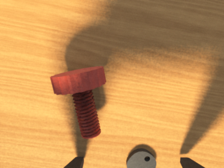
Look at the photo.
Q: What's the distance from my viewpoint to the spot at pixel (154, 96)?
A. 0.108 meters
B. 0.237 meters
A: A.
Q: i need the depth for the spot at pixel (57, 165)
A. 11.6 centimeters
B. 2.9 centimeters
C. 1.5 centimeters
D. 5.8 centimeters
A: A.
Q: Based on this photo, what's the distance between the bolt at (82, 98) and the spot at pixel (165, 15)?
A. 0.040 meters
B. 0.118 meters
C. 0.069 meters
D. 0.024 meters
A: C.
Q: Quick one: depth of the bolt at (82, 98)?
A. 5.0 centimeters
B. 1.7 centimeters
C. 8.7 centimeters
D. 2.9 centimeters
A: C.
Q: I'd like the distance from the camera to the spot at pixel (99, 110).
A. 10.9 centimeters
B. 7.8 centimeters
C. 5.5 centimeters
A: A.
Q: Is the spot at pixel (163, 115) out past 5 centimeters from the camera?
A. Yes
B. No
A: A.
